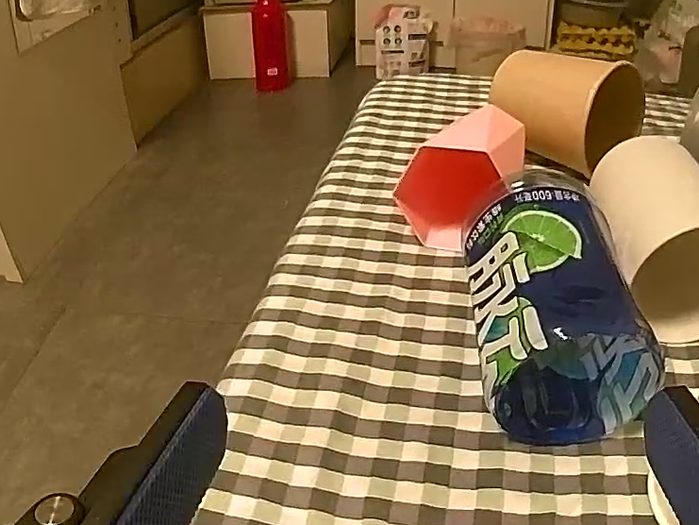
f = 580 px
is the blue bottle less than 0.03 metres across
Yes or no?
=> no
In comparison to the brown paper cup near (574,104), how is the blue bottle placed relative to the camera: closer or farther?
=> closer
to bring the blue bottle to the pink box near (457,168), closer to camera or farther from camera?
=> farther
